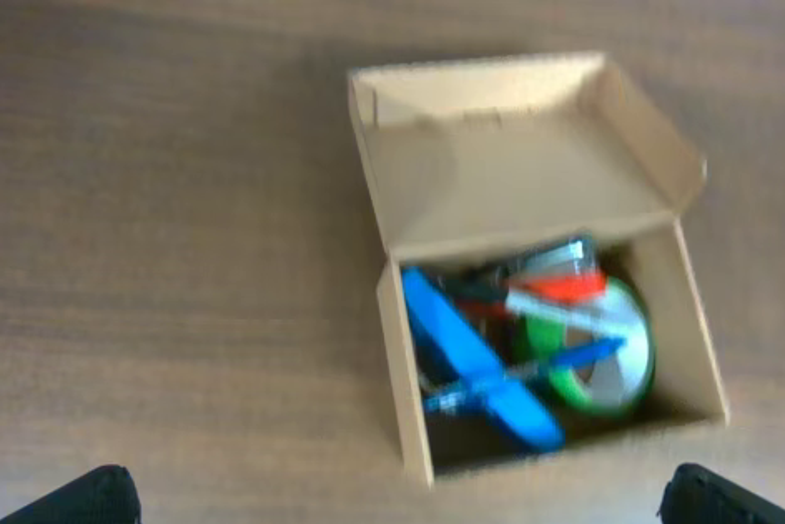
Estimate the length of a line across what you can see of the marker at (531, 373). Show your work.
True span ≈ 13.3 cm
Edges: (425, 406), (619, 347)
Apparent span = √((619 − 425)² + (406 − 347)²) = 203 px
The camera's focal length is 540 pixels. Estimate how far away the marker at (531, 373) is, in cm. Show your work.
Distance from the camera = focal length × true span ÷ apparent span = 540 × 13.3 ÷ 203 = 35.4 cm
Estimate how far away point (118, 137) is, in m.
0.416
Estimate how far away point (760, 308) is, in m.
0.458
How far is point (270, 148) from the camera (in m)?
0.429
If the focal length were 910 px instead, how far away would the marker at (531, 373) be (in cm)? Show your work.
Distance from the camera = focal length × true span ÷ apparent span = 910 × 13.3 ÷ 203 = 59.6 cm
